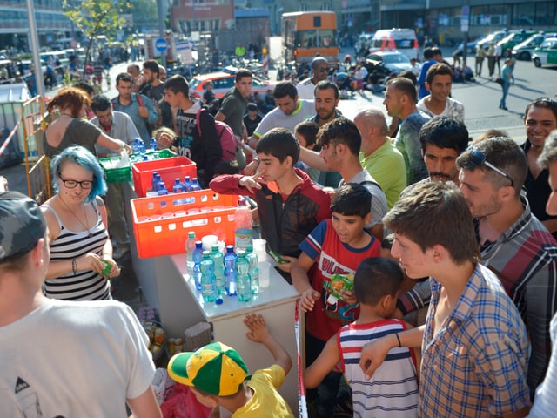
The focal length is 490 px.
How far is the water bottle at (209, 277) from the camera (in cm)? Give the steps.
Edge pixels: (207, 252), (209, 303)
Real span: about 34.8 cm
Apparent span = sqrt((209 - 207)^2 + (303 - 252)^2) = 51 px
Depth = focal length * real span / apparent span = 490 * 34.8 / 51 = 334.4 cm
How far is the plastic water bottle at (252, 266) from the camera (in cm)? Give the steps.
Edge pixels: (250, 244), (257, 294)
Real span: about 35.7 cm
Apparent span = sqrt((257 - 250)^2 + (294 - 244)^2) = 50 px
Depth = focal length * real span / apparent span = 490 * 35.7 / 50 = 349.9 cm
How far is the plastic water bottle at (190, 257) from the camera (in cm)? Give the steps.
Edge pixels: (193, 231), (189, 277)
Real span: about 36.8 cm
Apparent span = sqrt((193 - 189)^2 + (277 - 231)^2) = 46 px
Depth = focal length * real span / apparent span = 490 * 36.8 / 46 = 392.0 cm
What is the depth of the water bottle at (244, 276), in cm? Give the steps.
Edge pixels: (241, 251), (244, 302)
Real span: about 34.2 cm
Apparent span = sqrt((244 - 241)^2 + (302 - 251)^2) = 51 px
Depth = focal length * real span / apparent span = 490 * 34.2 / 51 = 328.6 cm
